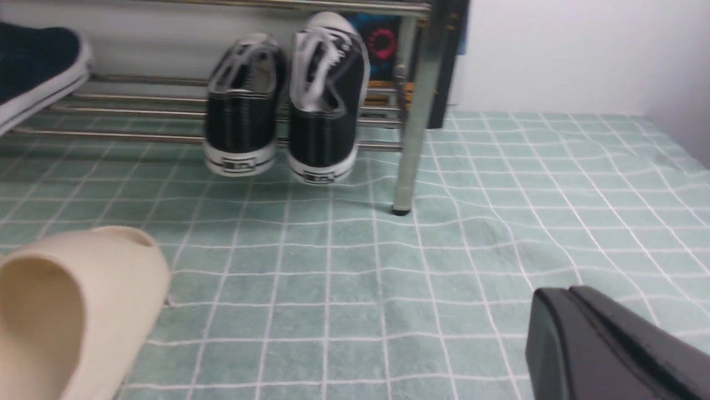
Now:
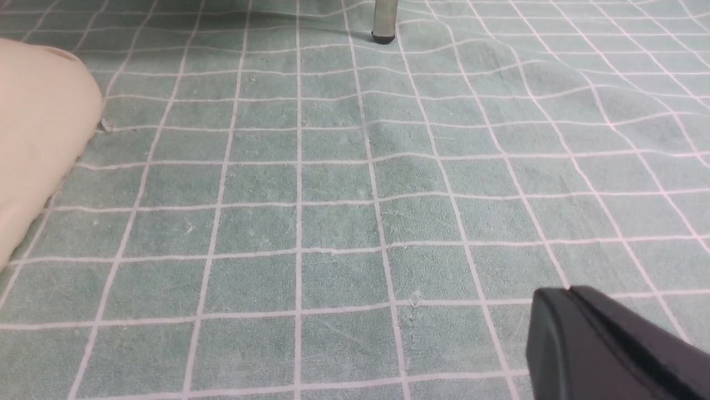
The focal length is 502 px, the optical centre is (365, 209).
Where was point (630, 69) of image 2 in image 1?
[613, 246]
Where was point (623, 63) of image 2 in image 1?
[607, 239]
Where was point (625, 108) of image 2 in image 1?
[605, 290]
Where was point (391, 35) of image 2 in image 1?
[408, 209]
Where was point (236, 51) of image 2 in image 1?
[279, 223]
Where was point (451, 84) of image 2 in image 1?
[456, 260]
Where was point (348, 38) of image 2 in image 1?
[372, 211]
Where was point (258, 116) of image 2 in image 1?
[294, 291]
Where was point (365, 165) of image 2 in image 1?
[380, 343]
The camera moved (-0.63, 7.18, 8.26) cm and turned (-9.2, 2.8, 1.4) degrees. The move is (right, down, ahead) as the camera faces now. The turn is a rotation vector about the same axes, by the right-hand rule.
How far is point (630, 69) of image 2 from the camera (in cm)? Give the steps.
In image 1: (613, 246)
Lens distortion: small
Corrected for the turn = (613, 246) rotated by (9.2, -2.8, -1.4) degrees = (583, 160)
Disparity in y = 160 - 69 = 91 px
Pixels from centre = 160 - 209 = -49 px
Depth = (focal length × move down - pixels from centre × move ahead) / disparity = (502 × 7.18 - (-49) × 8.26) / 91 = (3604.36 - (-404.74)) / 91 = 4009.1 / 91 = 44.1 cm
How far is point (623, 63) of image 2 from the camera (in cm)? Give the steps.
In image 1: (607, 239)
Lens distortion: small
Corrected for the turn = (607, 239) rotated by (9.2, -2.8, -1.4) degrees = (578, 153)
Disparity in y = 153 - 63 = 90 px
Pixels from centre = 153 - 209 = -56 px
Depth = (focal length × move down - pixels from centre × move ahead) / disparity = (502 × 7.18 - (-56) × 8.26) / 90 = (3604.36 - (-462.56)) / 90 = 4066.92 / 90 = 45.2 cm
